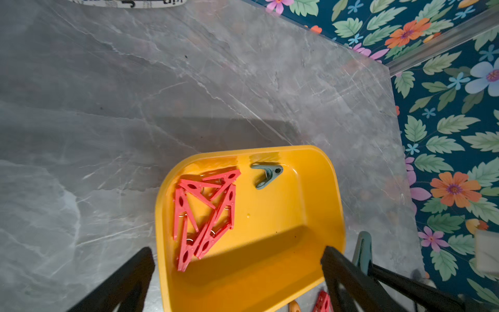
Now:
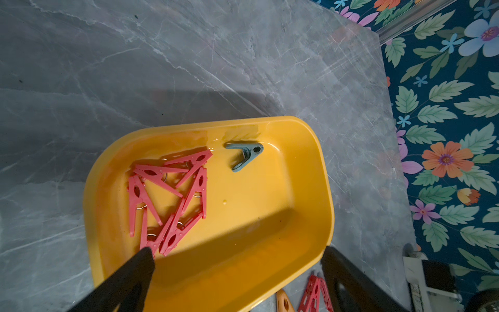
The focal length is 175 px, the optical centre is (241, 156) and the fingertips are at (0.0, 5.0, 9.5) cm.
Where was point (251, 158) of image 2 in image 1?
[272, 178]
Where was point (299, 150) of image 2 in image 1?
[314, 173]
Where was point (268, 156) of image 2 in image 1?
[287, 177]
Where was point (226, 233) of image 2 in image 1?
[249, 244]
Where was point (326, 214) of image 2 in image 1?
[336, 233]
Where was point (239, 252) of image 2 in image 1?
[259, 262]
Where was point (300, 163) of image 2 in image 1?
[315, 185]
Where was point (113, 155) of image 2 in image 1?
[176, 174]
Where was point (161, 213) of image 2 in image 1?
[198, 221]
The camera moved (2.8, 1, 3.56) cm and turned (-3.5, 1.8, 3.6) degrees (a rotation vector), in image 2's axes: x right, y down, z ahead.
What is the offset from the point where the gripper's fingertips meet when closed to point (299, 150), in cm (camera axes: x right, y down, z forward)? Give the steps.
Match in image 1: (314, 173)
Lens distortion: small
Without the rotation = (314, 173) rotated by (3.5, -1.8, -3.6) degrees = (308, 158)
Shift in x = 308 - 299 = 9 px, too small to triangulate
Depth ≈ 24.1 cm
Right of the camera = (x - centre x) * depth / focal length = (299 - 241) * 24.1 / 175 = 8.0 cm
Down from the camera = (y - centre y) * depth / focal length = (150 - 156) * 24.1 / 175 = -0.8 cm
Offset = (right, down, depth) - fingertips = (8.0, -0.8, 24.1) - (0.0, 5.0, 9.5) = (8.0, -5.8, 14.6) cm
If I closed now, would that point be between the fingertips? no
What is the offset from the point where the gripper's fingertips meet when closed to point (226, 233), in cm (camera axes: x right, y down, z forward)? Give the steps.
Match in image 1: (249, 244)
Lens distortion: small
Without the rotation = (249, 244) rotated by (3.5, -1.8, -3.6) degrees = (248, 230)
Shift in x = 248 - 226 = 22 px
Pixels from centre = 248 - 241 = 7 px
Depth = (focal length * move right - pixels from centre * move ahead) / shift = (175 * 2.8 - 7 * 3.56) / 22 = (490 - 24.92) / 22 = 465.08 / 22 = 21.1 cm
Right of the camera ≈ -1.8 cm
Down from the camera ≈ 8.7 cm
Offset = (right, down, depth) - fingertips = (-1.8, 8.7, 21.1) - (0.0, 5.0, 9.5) = (-1.8, 3.7, 11.6) cm
If I closed now, would that point be between the fingertips? no
